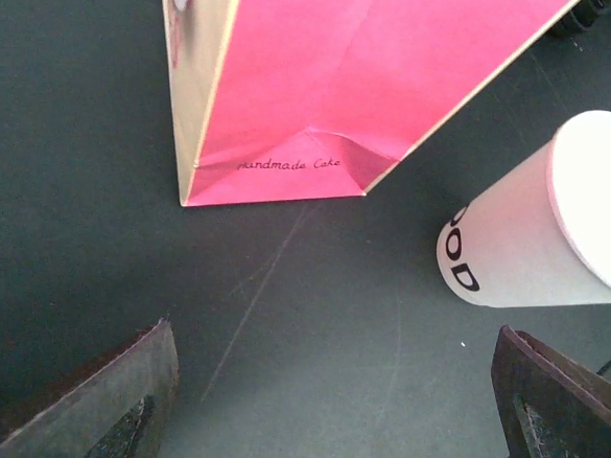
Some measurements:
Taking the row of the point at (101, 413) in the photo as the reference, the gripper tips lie above it.
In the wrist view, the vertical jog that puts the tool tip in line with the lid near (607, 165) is 0.013 m up.
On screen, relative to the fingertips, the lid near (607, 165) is higher.
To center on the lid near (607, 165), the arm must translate right.
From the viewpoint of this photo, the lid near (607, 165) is 0.174 m away.
